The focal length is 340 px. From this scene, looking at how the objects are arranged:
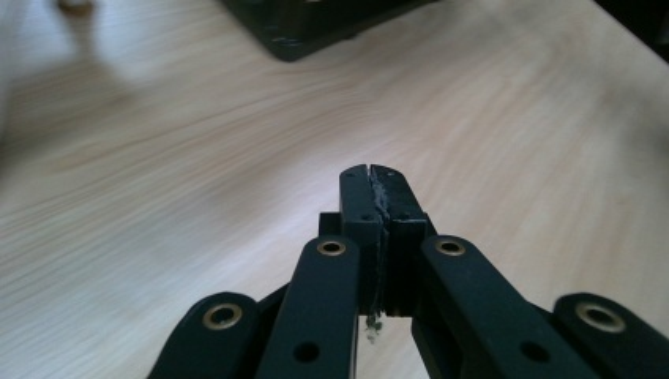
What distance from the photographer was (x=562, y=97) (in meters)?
0.317

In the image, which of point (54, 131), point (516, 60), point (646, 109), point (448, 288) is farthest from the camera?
point (646, 109)

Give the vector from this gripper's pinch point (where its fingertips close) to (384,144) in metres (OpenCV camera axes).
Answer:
(0.020, -0.029, 0.096)

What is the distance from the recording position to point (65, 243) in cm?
12.7

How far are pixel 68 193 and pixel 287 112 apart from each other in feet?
0.355

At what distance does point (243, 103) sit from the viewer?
0.186 meters

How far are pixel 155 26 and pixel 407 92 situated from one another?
0.529 ft

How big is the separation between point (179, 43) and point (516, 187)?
0.230 metres

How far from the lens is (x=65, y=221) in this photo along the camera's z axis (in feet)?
0.426

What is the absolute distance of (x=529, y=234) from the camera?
215 millimetres

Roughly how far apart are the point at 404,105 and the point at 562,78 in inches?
8.33

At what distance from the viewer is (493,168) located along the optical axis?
23.3 centimetres

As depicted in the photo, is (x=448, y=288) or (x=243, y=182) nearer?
(x=448, y=288)

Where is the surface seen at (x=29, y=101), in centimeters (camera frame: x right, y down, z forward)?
(-13.2, -3.8, 14.6)

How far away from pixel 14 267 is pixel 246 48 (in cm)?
15.4

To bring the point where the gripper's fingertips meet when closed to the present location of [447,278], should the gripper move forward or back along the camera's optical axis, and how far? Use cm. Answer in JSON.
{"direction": "back", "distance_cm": 4.8}

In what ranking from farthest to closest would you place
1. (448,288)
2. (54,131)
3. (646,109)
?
(646,109), (54,131), (448,288)

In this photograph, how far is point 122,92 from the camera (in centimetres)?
16.4

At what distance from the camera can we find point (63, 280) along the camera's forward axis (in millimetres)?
121

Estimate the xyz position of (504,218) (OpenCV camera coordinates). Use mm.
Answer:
(106, 18, 214)

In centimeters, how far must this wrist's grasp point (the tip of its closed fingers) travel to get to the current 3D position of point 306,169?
7.3

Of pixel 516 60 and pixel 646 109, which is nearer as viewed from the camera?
pixel 516 60

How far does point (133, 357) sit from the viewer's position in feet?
0.386

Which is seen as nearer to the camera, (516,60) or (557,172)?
(557,172)

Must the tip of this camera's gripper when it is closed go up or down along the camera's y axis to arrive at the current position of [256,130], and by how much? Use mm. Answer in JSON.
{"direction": "up", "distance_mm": 33}

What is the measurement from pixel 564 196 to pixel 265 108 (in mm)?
218

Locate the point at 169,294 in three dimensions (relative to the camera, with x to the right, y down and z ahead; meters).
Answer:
(-0.063, 0.040, 0.131)
